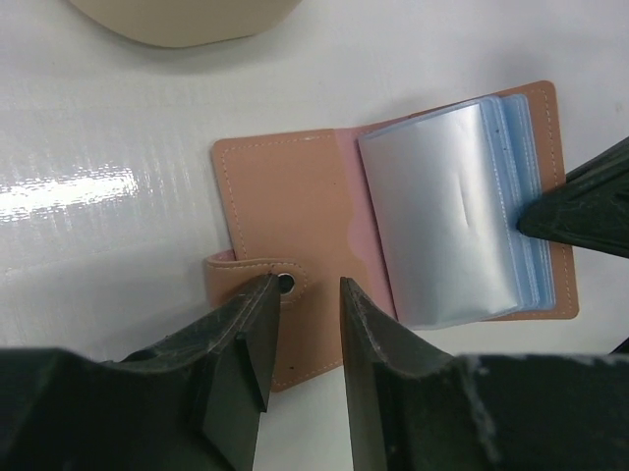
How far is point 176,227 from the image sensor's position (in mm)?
141

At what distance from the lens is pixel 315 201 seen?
172 mm

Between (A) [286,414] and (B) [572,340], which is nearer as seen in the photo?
(A) [286,414]

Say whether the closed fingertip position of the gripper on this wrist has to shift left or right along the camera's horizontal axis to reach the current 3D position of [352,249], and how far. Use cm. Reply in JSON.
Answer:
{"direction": "right", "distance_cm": 2.0}

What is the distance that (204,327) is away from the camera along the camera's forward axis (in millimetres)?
91

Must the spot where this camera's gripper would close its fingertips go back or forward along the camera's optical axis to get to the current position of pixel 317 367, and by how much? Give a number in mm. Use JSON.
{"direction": "forward", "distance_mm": 20}

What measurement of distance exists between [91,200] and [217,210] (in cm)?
4.3

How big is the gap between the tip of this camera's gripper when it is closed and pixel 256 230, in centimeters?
2.9

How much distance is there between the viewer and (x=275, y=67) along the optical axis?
0.543 ft

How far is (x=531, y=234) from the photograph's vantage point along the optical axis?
0.530 feet

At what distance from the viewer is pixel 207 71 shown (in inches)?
5.88

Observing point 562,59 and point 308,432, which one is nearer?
point 308,432

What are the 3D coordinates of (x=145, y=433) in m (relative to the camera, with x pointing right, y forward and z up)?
(-0.021, 0.047, -0.024)

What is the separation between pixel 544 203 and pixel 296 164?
0.344 feet

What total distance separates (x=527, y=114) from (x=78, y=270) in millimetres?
178

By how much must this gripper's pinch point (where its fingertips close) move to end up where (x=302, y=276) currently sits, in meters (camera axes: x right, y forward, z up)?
(-0.003, 0.016, 0.000)

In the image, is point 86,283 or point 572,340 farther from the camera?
point 572,340

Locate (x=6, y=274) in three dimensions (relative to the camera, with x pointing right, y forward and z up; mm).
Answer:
(-94, 115, -11)

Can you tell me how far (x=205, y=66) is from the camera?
149 millimetres

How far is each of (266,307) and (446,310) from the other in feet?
0.314

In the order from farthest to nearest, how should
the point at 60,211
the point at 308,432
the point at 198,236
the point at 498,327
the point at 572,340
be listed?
the point at 572,340 → the point at 498,327 → the point at 308,432 → the point at 198,236 → the point at 60,211

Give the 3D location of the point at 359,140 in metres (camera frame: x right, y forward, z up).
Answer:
(0.019, 0.184, 0.047)

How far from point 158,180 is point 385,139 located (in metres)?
0.097

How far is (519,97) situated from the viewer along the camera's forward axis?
156 millimetres

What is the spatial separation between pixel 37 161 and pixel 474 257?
16.7 cm

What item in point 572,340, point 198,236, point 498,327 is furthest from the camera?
point 572,340

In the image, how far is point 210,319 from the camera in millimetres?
96
